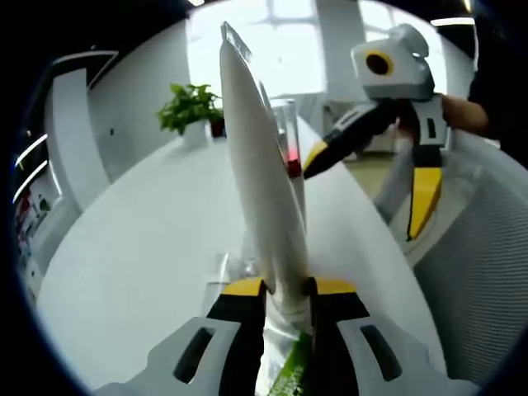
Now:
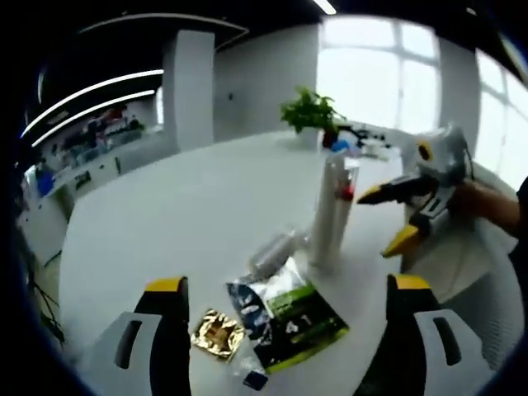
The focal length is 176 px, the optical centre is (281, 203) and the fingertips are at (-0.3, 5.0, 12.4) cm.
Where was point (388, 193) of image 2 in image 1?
[340, 146]
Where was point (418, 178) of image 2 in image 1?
[375, 108]
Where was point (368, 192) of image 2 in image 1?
[313, 155]
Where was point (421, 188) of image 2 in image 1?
[382, 121]
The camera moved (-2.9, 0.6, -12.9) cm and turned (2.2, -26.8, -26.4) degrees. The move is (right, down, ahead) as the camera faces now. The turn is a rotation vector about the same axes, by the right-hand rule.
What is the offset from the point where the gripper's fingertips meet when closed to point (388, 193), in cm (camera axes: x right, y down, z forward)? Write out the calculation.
Match in image 1: (340, 146)
Lens distortion: too large to triangulate
Estimated depth ≈ 24.3 cm
Right of the camera ≈ 17.2 cm
Down from the camera ≈ -1.6 cm
Offset = (right, down, depth) − fingertips = (17.2, -1.6, 24.3) − (-0.3, 5.0, 12.4) = (17.5, -6.6, 11.9) cm
Would closing now pinch that exact spot? no
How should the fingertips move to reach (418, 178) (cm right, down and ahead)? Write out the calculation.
Match in image 1: (375, 108)
Lens distortion: large, but it has little effect on this depth
Without the rotation = (375, 108) rotated by (-2.2, 26.8, 26.4) degrees = (589, 169)
Parallax in x = 589 − 418 = 171 px
Pixels from centre = 589 − 281 = 308 px
Depth = (focal length × move right − pixels from centre × move ahead) ÷ parallax = (176 × (-2.9) − 308 × (-12.9)) ÷ 171 = (-510.4 − (-3973.2)) ÷ 171 = 3462.8 ÷ 171 = 20.3 cm
Right of the camera ≈ 20.7 cm
Down from the camera ≈ -3.7 cm
Offset = (right, down, depth) − fingertips = (20.7, -3.7, 20.3) − (-0.3, 5.0, 12.4) = (21.0, -8.7, 7.9) cm
Would closing now pinch that exact spot? no
